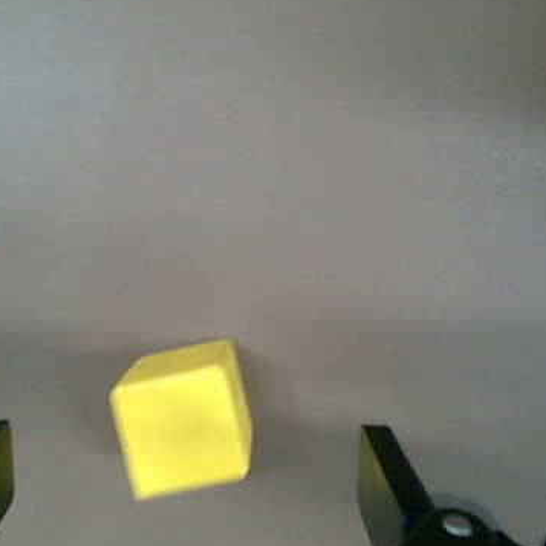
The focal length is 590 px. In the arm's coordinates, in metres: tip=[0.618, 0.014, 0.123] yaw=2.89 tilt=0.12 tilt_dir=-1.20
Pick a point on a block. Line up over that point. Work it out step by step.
Block: pixel (181, 412)
Where the gripper would land: (218, 360)
Error right in the image ≈ -0.016 m
Error up in the image ≈ -0.021 m
Image right, in the arm's axes = (cos(yaw), sin(yaw)) = (cos(2.89), sin(2.89)) = (-0.969, 0.249)
Image up, in the arm's axes = (-sin(yaw), cos(yaw)) = (-0.249, -0.969)
Move = error right * image right + error up * image up = -0.016 * (-0.969, 0.249) + (-0.021) * (-0.249, -0.969) = (0.021, 0.016) m
Target = tip + move = (0.618, 0.014) + (0.021, 0.016) = (0.639, 0.030) m
Length of the move = sqrt(0.021^2 + 0.016^2) = 0.026 m
Lined up before moving (within 0.02 m)? 0.026 >= 0.02, so no
